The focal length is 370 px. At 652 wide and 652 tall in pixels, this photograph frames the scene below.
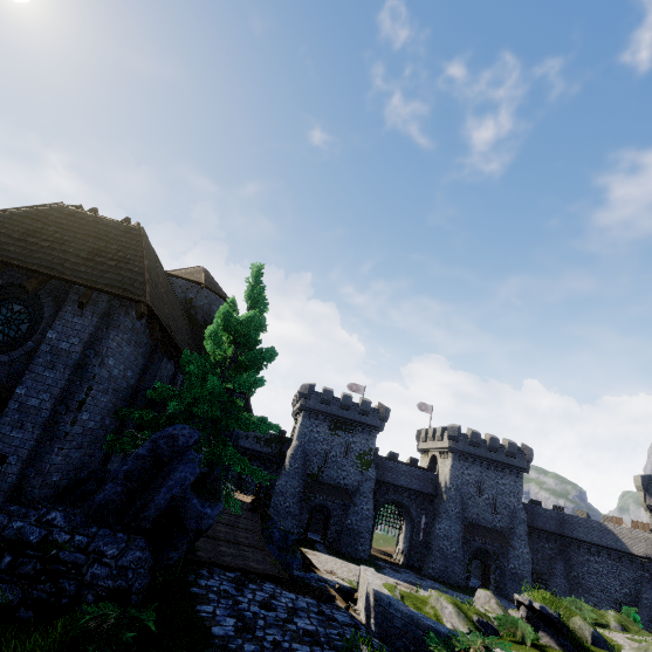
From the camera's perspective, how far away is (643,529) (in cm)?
4663

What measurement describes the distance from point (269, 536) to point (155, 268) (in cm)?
1188

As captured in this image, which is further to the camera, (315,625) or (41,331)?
(41,331)

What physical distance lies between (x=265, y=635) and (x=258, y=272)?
11.1 metres

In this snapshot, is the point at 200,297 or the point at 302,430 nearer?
the point at 200,297

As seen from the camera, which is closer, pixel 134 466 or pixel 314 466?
pixel 134 466

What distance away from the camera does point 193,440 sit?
10130 millimetres

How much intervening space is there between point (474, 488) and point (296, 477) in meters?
22.5

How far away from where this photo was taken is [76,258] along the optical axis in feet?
34.7

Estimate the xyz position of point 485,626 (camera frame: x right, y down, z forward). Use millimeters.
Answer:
(7240, 13735, 17897)

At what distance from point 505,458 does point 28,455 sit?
2071 inches

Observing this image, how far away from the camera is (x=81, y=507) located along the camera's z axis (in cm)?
906

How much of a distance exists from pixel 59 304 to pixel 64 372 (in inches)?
81.8

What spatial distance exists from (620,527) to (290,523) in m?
38.0

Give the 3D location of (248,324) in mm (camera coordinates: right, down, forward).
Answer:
(-2811, -54, 13433)

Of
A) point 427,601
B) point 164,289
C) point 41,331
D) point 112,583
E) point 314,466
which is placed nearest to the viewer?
point 112,583

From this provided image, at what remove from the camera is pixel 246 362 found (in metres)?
13.2

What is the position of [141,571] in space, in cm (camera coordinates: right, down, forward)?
(-406, 536, 827)

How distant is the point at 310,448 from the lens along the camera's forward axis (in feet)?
151

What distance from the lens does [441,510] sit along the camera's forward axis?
4711 centimetres

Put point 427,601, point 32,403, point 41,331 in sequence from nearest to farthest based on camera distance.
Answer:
point 32,403 < point 41,331 < point 427,601

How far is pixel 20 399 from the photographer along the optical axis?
353 inches

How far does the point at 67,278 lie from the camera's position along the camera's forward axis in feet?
32.0
